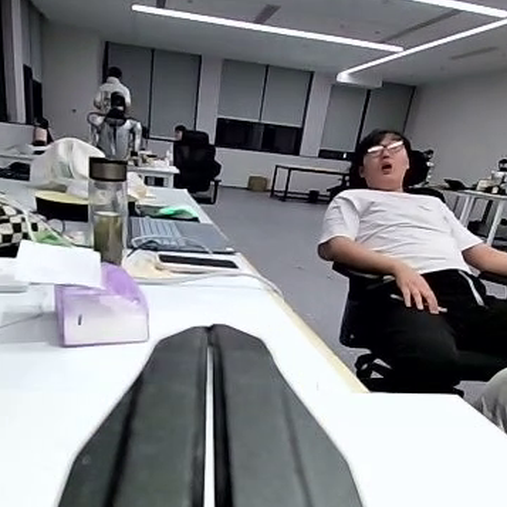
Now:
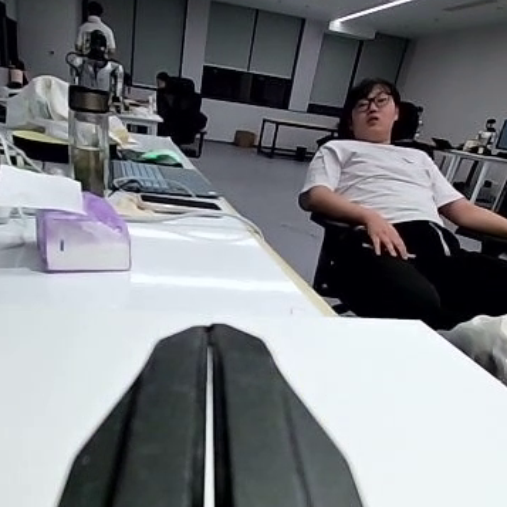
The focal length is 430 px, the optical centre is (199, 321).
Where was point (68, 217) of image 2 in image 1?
[87, 292]
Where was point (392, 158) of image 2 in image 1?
[410, 206]
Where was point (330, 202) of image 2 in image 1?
[352, 252]
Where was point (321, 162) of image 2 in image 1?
[338, 212]
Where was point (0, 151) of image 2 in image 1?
[22, 219]
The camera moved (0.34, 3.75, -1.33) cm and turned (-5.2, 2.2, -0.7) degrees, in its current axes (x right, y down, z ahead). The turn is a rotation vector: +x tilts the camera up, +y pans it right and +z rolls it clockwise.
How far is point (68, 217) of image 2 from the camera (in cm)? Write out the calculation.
Same point in image 1: (87, 292)
Lens distortion: small
With the camera's turn undone = (87, 292) rotated by (5.2, -2.2, 0.7) degrees = (68, 250)
Disparity in y = 250 - 217 = 33 px
Pixels from centre = 250 - 321 = -71 px
Depth = (focal length * move down - pixels from centre * move ahead) / disparity = (430 * 3.75 - (-71) * (-1.33)) / 33 = (1612.5 - 94.43) / 33 = 1518.07 / 33 = 46.0 cm
